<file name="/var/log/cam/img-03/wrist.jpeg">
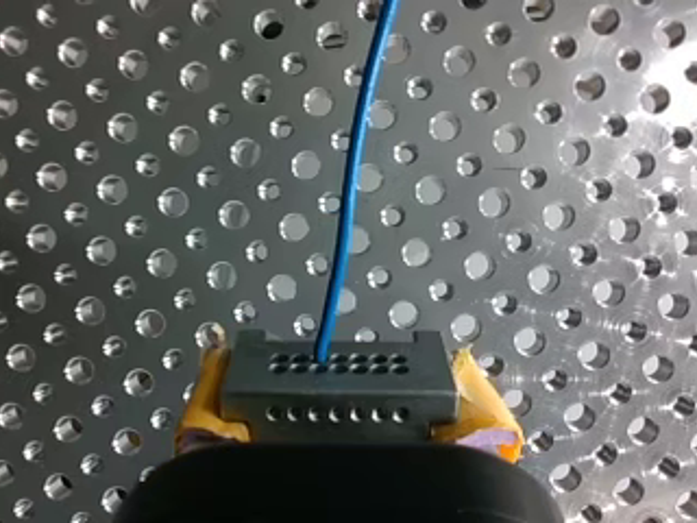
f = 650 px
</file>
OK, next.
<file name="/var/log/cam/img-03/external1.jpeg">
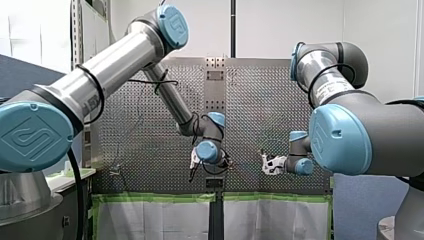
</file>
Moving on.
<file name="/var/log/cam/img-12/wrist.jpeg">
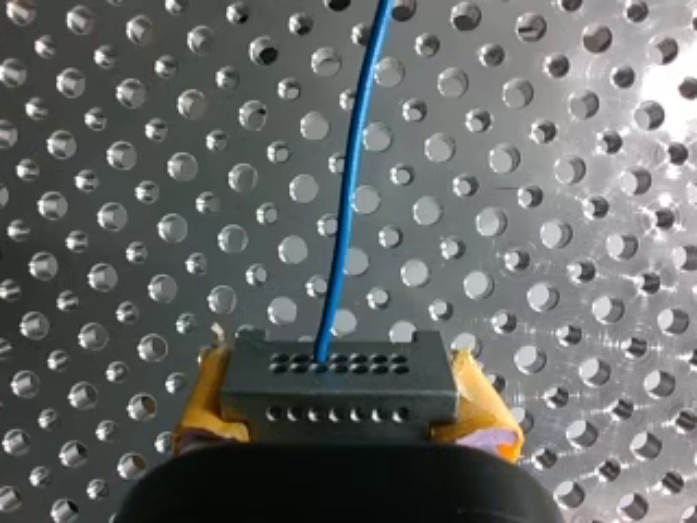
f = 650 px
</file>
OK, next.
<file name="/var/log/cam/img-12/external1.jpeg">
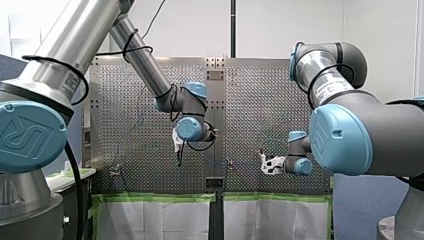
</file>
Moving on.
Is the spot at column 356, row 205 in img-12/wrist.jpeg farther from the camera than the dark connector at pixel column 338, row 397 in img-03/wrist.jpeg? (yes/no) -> Yes
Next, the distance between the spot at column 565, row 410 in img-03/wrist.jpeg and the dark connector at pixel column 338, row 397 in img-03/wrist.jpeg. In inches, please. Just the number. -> 4.8
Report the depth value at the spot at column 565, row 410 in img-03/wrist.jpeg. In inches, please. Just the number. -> 8.2
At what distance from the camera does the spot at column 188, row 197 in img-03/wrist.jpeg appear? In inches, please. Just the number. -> 8.3
